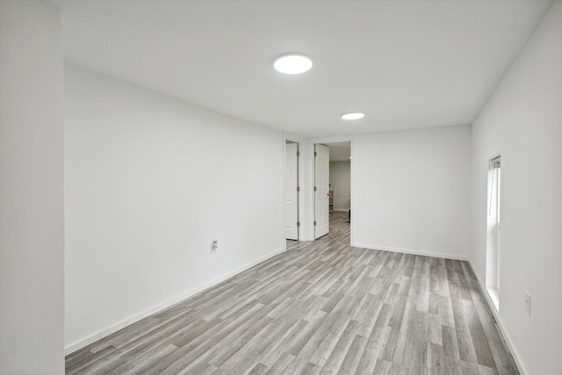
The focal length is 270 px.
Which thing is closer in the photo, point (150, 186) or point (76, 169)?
point (76, 169)

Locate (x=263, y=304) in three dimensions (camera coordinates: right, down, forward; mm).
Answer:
(-189, 1292, 2979)

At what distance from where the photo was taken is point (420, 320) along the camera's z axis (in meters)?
2.61

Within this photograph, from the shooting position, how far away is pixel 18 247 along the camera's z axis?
4.44 ft

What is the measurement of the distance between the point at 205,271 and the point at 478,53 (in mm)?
3489

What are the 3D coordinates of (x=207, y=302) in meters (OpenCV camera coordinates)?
(-0.83, 1.30, 3.03)

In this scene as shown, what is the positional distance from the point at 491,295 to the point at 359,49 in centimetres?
290

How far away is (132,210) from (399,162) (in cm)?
449

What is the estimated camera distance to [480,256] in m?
3.51

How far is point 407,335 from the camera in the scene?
2.37m

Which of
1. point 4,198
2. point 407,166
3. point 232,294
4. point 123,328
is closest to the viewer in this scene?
point 4,198

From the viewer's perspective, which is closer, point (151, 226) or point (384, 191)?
point (151, 226)

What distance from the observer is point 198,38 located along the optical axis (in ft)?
5.81

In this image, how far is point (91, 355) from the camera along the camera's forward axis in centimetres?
211

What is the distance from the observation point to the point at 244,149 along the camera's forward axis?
418cm

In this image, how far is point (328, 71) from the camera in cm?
229

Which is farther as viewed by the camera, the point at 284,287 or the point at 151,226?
the point at 284,287

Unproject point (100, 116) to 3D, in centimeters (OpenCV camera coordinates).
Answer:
(-157, -62, 234)

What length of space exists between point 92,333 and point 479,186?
462 cm

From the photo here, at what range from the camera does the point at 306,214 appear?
19.7ft

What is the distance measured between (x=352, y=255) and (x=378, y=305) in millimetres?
1983

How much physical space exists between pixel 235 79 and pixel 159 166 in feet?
4.03

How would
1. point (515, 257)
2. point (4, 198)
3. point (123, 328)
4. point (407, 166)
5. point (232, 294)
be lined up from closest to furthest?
point (4, 198) < point (515, 257) < point (123, 328) < point (232, 294) < point (407, 166)
